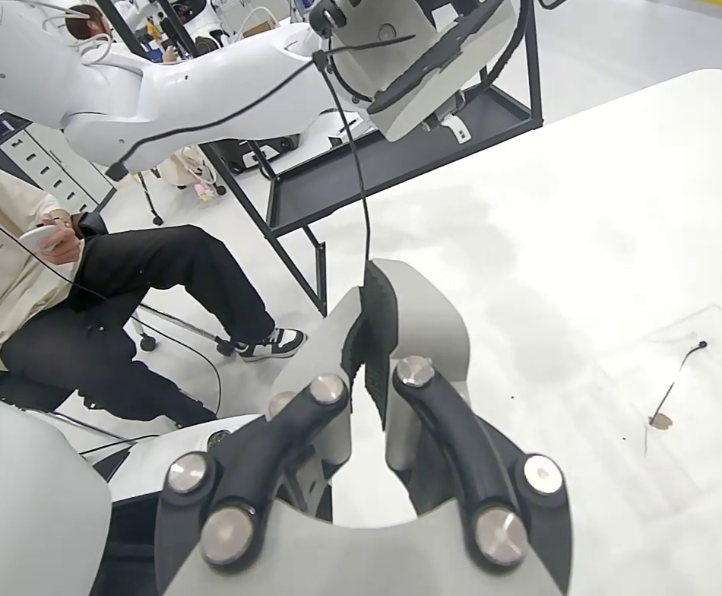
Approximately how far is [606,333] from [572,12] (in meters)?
2.059

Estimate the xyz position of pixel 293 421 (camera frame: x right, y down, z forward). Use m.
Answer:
(-0.014, 0.026, 0.083)

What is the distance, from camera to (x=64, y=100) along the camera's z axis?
1.142 ft

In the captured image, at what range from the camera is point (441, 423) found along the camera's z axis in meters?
0.078

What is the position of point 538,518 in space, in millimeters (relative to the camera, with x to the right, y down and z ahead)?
(30, 38, 65)

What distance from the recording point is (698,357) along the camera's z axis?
0.249 m

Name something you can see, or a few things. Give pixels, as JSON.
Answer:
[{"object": "zip tie", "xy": [360, 172]}]

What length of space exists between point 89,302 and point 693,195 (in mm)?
1003

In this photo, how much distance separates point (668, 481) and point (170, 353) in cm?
137.0

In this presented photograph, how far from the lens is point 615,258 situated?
0.316 metres

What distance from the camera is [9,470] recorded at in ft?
0.987

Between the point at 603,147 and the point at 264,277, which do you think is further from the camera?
the point at 264,277

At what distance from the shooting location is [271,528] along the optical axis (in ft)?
0.223

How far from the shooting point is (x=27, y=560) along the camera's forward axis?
11.88 inches

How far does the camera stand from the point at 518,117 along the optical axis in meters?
0.729

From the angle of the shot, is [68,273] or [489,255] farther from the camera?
[68,273]

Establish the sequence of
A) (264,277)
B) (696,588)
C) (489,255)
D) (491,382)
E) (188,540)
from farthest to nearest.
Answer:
1. (264,277)
2. (489,255)
3. (491,382)
4. (696,588)
5. (188,540)

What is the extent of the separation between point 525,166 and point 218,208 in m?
1.763
